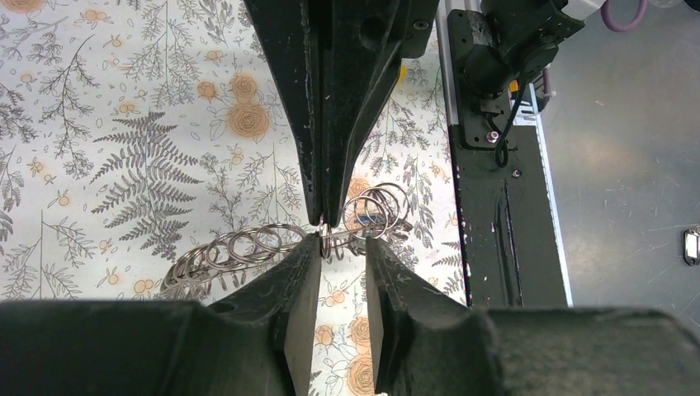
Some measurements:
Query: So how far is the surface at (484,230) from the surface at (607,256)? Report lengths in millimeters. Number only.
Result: 168
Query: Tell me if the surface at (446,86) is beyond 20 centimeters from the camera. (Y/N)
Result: Y
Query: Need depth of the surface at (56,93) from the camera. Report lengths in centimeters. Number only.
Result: 35.2
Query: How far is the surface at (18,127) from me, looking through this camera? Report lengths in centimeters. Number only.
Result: 33.7
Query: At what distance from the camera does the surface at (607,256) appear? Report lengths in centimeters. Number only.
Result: 43.1
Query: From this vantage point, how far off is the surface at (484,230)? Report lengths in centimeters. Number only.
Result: 40.7
